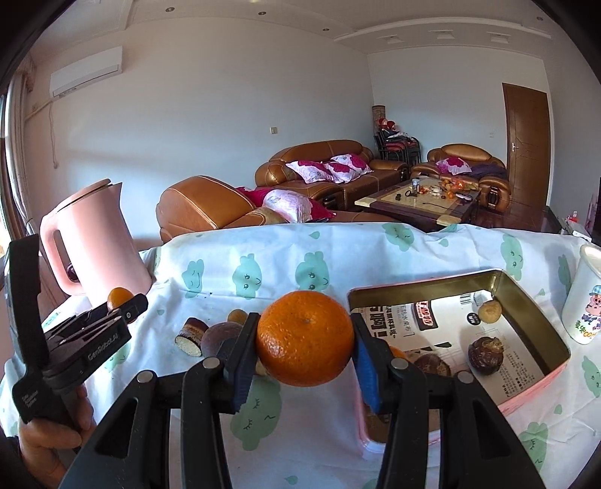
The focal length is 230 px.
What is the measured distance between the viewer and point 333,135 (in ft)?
10.569

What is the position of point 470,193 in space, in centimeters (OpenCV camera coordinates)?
(152.1, -59.1, 163.1)

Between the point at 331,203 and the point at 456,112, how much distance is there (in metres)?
3.127

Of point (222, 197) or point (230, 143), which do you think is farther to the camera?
point (230, 143)

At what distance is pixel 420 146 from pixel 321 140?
1971 mm

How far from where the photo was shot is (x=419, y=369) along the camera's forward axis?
2.72 inches

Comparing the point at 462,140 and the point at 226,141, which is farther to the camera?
the point at 462,140

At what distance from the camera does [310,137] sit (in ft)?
9.691

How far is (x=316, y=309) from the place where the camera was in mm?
101

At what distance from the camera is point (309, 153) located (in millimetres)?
2702

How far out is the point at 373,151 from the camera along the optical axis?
3.901m

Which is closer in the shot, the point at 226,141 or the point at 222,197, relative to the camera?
the point at 222,197

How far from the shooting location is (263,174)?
2.475 m

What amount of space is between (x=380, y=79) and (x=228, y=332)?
197.16 inches

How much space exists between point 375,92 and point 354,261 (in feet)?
15.932

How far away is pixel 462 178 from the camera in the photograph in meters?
2.384

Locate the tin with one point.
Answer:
[526,297]

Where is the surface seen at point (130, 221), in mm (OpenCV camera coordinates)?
(-1649, -360, 1736)
